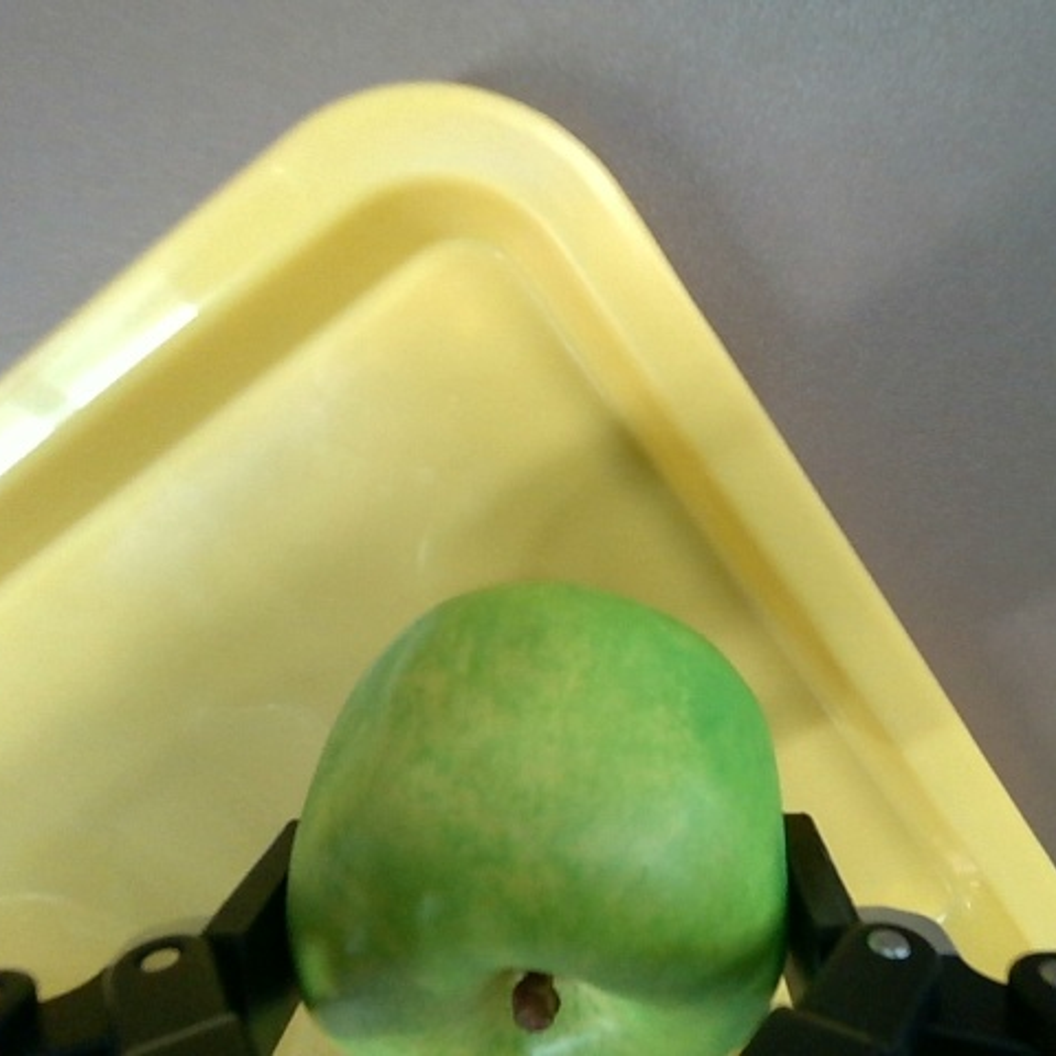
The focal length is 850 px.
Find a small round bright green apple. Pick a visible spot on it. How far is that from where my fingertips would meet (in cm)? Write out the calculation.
Where the fingertips would meet: pixel (549, 841), depth: about 16.4 cm
Small round bright green apple: pixel (540, 826), depth: about 10.6 cm
Forward = object depth - fingertip depth = 10.6 - 16.4 = -5.8 cm
Right of the fingertips: about 0.3 cm
Down from the fingertips: about -2.3 cm
Straight-line distance = sqrt(forward^2 + right^2 + down^2) = sqrt((-5.8)^2 + 0.3^2 + (-2.3)^2) = 6.2 cm
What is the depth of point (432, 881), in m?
0.105
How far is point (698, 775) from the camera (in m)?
0.116
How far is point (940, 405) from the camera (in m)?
0.179
